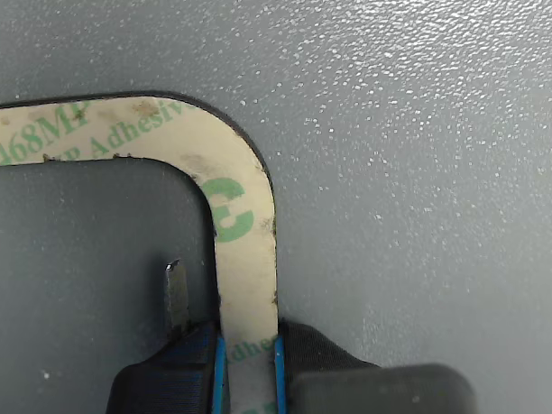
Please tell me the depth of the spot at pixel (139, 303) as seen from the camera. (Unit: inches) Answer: 4.6in
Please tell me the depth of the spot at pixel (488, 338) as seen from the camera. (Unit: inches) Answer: 4.8in
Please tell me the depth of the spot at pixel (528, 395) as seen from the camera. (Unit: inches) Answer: 5.1in
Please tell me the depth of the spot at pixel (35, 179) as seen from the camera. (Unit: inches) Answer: 4.2in
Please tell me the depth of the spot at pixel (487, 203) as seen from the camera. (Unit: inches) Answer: 4.4in
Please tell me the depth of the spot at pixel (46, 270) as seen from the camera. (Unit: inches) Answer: 4.5in
